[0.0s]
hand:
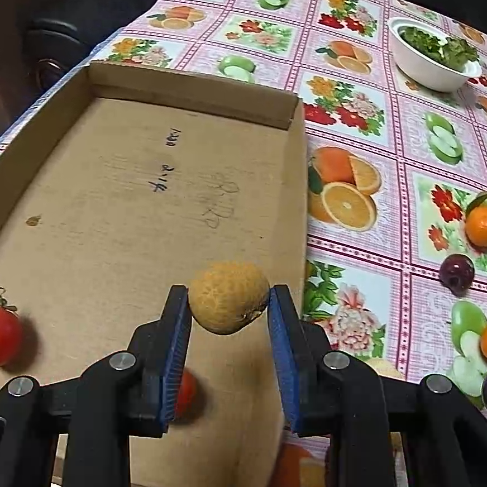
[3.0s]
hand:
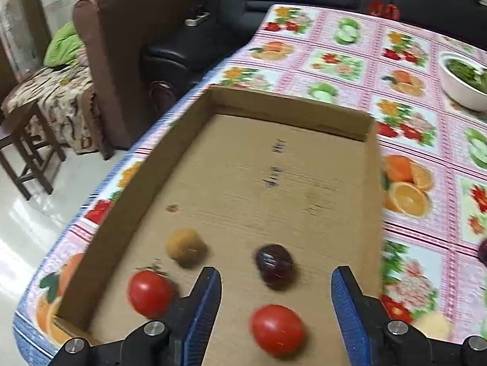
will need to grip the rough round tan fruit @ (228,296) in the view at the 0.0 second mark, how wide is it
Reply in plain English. To grasp the rough round tan fruit @ (228,296) in the view at the 0.0 second mark, the gripper must open about 2.8 cm.
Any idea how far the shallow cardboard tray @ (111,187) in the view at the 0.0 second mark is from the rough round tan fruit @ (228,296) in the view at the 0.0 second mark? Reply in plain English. The shallow cardboard tray @ (111,187) in the view at the 0.0 second mark and the rough round tan fruit @ (228,296) in the view at the 0.0 second mark sit about 16.3 cm from each other.
